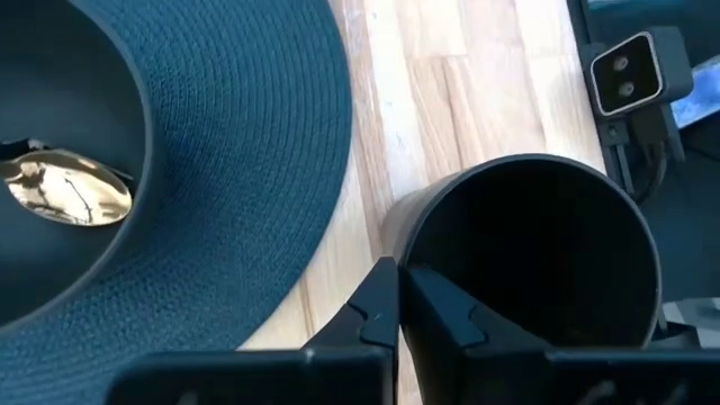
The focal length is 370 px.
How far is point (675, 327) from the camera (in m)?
0.259
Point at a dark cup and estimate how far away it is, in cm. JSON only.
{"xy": [523, 226], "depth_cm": 14.3}
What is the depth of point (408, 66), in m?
0.246
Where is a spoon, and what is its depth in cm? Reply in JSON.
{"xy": [63, 186], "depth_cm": 17.5}
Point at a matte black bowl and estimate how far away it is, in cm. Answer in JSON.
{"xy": [73, 95], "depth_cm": 17.9}
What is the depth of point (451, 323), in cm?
6.6
